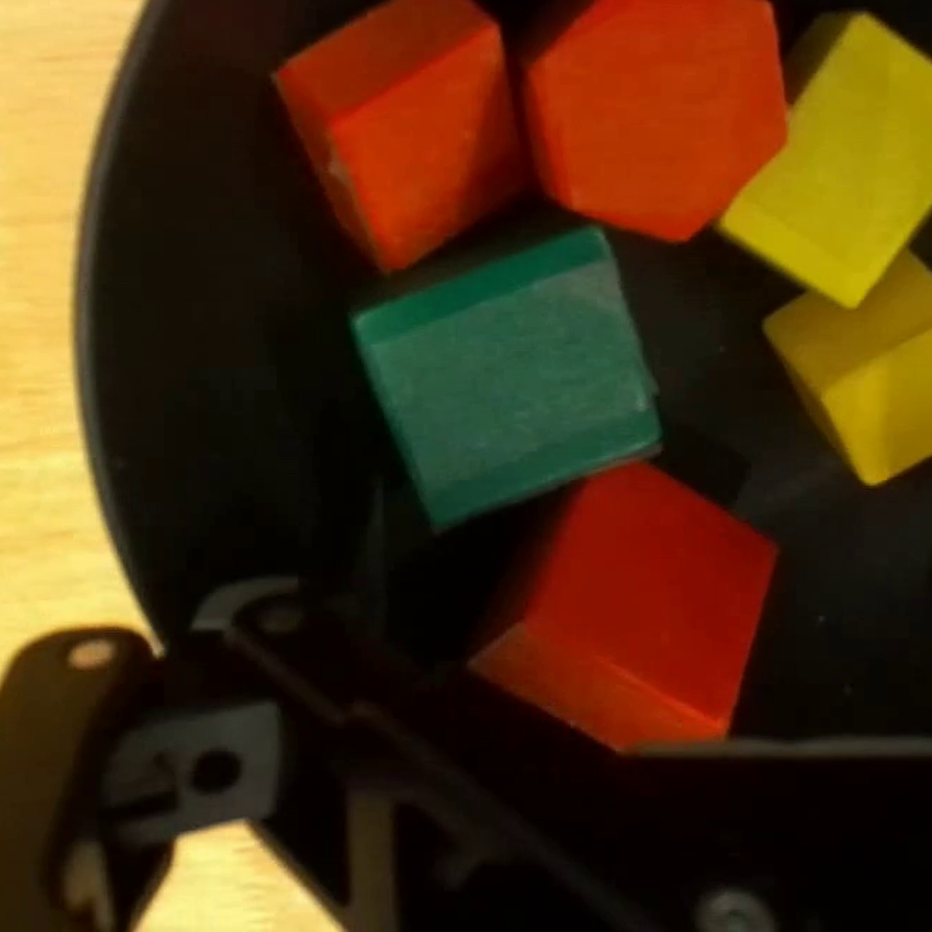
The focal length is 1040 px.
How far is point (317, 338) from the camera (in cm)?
16.4
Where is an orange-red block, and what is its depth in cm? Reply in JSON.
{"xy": [408, 129], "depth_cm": 14.1}
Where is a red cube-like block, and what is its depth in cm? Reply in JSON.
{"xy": [662, 593], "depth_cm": 16.2}
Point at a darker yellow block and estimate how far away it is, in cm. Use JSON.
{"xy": [895, 373], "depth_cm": 16.9}
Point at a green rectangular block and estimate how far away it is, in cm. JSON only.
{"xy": [507, 383], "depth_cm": 15.2}
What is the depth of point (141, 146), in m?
0.117
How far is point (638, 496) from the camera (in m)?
0.169
